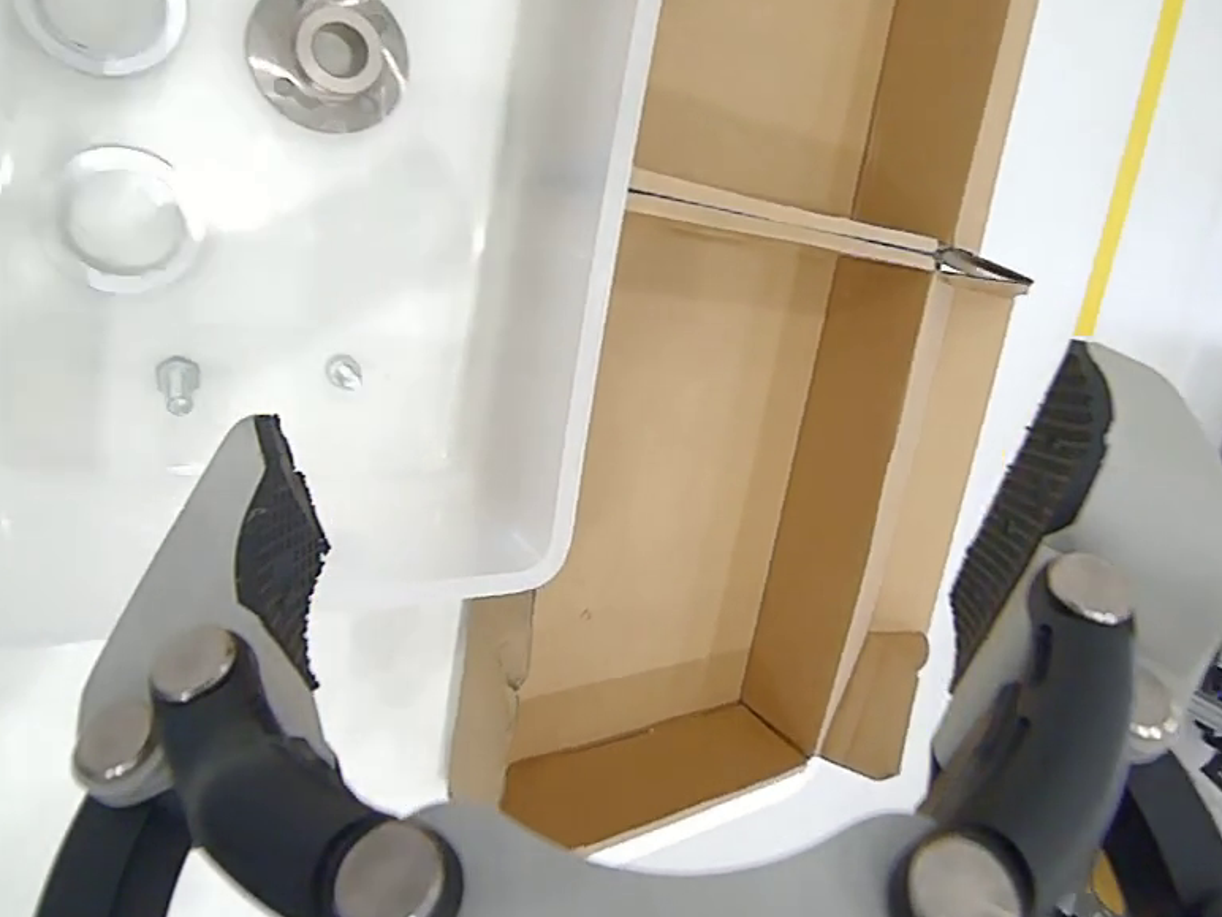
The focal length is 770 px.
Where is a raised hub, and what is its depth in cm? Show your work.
Pixel: (323, 49)
Opposite edges: (274, 108), (380, 1)
Apparent size = sqrt((380 - 274)^2 + (108 - 1)^2) = 151 px
Actual size ≈ 5.5 cm
Distance from the camera = focal length * actual size / apparent size = 770 * 5.5 / 151 = 28.0 cm
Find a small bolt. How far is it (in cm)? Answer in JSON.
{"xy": [174, 387], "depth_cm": 28.7}
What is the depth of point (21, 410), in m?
0.263
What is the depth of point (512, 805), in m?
0.390
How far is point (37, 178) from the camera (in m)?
0.249
